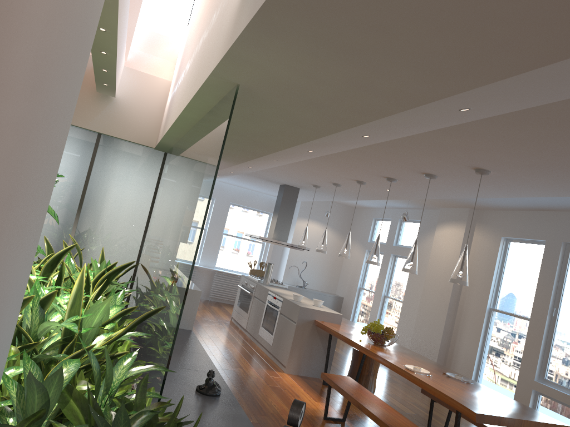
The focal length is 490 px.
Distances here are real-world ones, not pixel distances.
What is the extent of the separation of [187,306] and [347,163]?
2.33 m

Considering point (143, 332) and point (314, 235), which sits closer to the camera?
point (143, 332)

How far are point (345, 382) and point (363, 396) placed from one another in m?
0.37

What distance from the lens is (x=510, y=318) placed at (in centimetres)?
644

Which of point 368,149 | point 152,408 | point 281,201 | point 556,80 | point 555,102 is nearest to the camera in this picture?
point 556,80

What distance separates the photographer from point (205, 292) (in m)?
10.6

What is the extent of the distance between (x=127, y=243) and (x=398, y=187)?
3.32 meters

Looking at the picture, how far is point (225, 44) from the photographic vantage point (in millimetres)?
2255

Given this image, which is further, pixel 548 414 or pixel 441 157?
pixel 548 414

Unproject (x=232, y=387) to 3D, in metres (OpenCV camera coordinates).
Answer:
(-0.53, 1.76, 4.98)

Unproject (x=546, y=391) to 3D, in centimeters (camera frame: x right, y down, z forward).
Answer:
(298, 203, 563)

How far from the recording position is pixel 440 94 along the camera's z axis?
205 cm

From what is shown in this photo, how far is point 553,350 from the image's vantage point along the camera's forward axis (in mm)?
5763

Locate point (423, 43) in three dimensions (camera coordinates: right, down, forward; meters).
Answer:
(0.46, -0.57, 1.63)

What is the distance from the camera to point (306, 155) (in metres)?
5.00

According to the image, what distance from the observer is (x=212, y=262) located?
10624 mm

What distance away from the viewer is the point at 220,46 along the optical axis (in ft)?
7.87

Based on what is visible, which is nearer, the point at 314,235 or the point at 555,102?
the point at 555,102

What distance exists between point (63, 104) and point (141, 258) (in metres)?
4.01

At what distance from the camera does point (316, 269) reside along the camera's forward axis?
35.6ft

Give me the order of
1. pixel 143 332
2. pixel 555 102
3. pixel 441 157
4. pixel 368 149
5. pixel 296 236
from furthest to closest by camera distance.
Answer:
pixel 296 236, pixel 368 149, pixel 441 157, pixel 143 332, pixel 555 102

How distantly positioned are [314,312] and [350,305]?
4292 millimetres

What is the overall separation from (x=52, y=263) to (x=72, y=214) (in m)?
1.45
